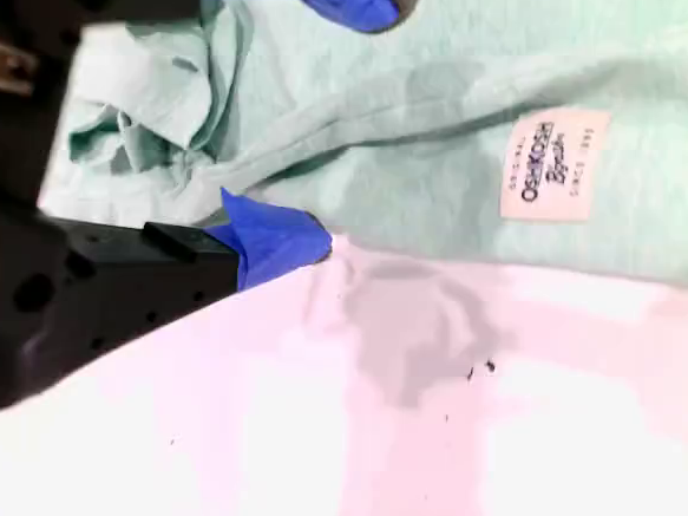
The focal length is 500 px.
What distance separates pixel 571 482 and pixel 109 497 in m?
0.249

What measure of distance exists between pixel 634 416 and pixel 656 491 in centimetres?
1.8

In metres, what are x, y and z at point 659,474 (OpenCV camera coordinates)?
(0.066, 0.050, 0.107)

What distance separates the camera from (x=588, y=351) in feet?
0.362

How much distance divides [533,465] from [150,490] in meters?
0.195

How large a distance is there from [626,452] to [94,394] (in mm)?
247

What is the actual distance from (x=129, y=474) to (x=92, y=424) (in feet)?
0.122

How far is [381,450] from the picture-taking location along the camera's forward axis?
0.500ft

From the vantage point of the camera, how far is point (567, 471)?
11.9 cm

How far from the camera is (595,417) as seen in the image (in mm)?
113

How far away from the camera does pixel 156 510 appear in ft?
0.808

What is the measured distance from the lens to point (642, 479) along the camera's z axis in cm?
10.9

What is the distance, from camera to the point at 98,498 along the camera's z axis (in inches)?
11.25

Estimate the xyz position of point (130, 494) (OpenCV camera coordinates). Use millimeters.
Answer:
(-104, 127, 262)

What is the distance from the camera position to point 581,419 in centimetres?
11.5

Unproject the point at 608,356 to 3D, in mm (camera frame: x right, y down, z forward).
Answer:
(57, 23, 108)

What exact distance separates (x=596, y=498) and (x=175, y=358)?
0.162 metres

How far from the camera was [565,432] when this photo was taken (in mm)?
118
